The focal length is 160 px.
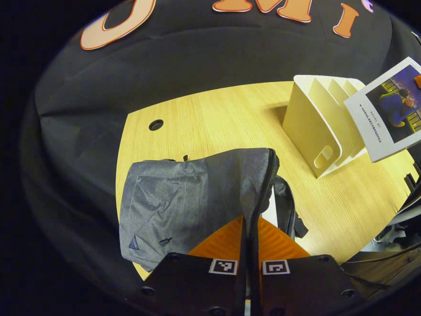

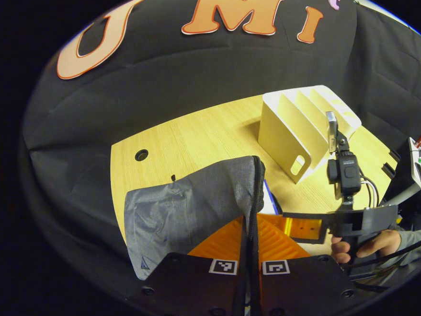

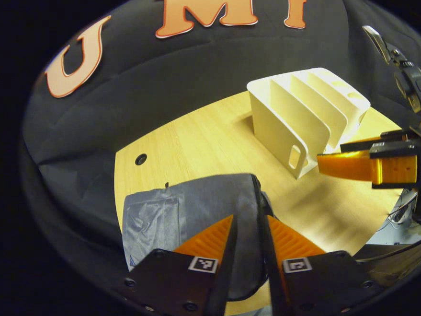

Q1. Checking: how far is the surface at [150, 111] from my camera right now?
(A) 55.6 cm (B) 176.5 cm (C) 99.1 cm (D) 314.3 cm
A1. A

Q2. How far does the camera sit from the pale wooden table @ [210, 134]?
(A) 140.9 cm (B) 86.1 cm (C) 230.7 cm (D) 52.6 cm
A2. D

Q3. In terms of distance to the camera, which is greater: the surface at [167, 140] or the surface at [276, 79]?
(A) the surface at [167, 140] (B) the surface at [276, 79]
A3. A

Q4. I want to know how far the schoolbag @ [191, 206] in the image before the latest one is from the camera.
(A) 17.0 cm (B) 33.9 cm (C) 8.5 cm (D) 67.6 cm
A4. B

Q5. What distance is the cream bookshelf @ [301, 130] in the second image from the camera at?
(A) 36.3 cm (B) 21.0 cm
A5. A

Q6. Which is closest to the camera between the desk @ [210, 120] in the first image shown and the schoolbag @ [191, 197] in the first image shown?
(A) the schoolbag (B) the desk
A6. A

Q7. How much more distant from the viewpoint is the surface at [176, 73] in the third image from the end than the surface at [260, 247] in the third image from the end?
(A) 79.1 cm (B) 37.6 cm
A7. B

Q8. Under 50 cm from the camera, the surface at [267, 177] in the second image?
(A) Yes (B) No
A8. A

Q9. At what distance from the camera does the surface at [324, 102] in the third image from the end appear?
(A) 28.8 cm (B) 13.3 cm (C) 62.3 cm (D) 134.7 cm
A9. A

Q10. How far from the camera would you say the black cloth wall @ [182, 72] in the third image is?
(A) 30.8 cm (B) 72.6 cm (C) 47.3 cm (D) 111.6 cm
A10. C

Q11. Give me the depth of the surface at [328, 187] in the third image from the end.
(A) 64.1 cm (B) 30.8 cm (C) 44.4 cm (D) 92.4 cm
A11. B

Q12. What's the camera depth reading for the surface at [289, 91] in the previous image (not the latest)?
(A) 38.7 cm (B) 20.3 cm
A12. A

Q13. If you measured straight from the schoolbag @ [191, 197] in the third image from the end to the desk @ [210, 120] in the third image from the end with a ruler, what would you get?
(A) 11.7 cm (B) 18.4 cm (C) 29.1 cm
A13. C

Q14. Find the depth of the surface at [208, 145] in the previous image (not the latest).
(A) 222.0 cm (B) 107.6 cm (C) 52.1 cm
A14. C

